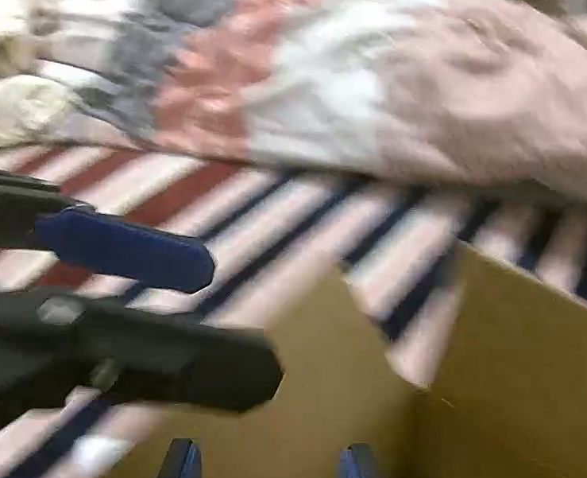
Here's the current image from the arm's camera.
Roughly how far is the surface at (17,208) from the surface at (171,228) in the actual scene?
[A] 2 inches [B] 14 inches [C] 4 inches [D] 7 inches
[B]

what's the real distance the surface at (304,450) to the surface at (391,277)
[A] 10 inches [B] 7 inches
[A]

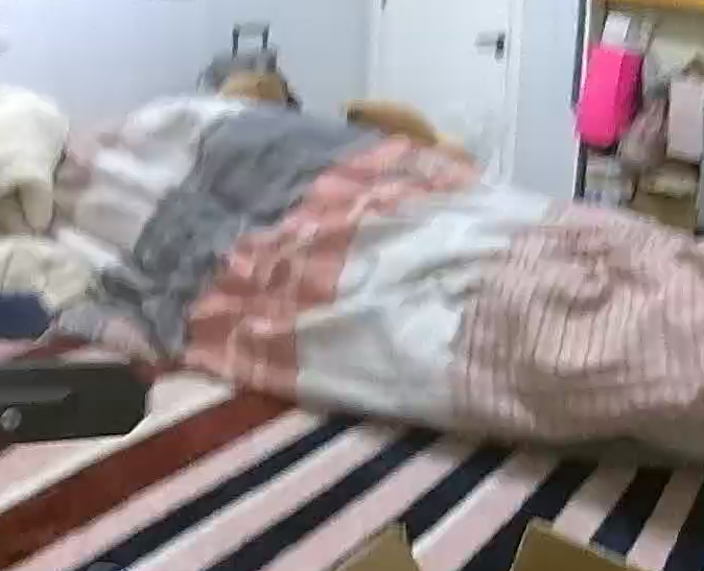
Roughly how far is the surface at (653,117) from the surface at (201,165) in the actual scene?
[A] 40 inches [B] 10 inches [C] 20 inches [D] 82 inches
[D]

what's the real distance the surface at (498,87) to the surface at (624,192)
[A] 53 inches [B] 36 inches [C] 24 inches
[B]

